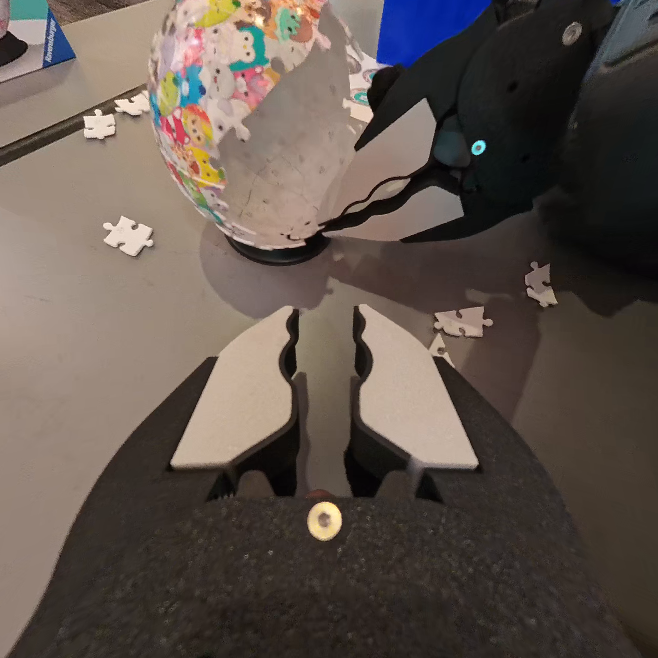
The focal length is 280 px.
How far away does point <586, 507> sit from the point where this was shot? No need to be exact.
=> 6 in
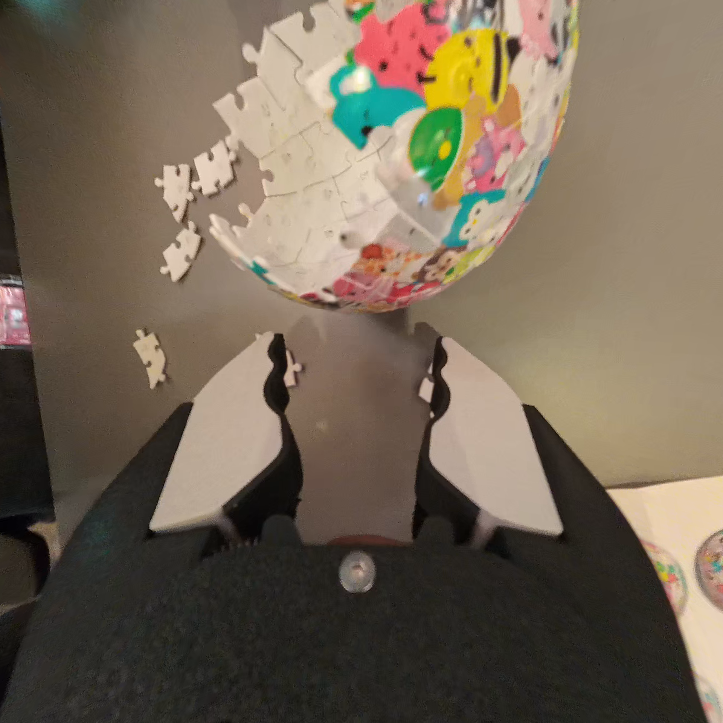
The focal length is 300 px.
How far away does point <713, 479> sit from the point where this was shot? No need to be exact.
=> 6 in
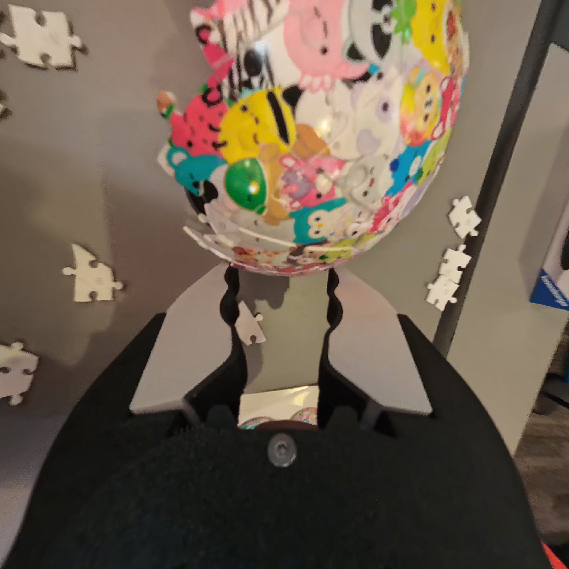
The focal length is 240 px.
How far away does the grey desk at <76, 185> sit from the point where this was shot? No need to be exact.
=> 6 in
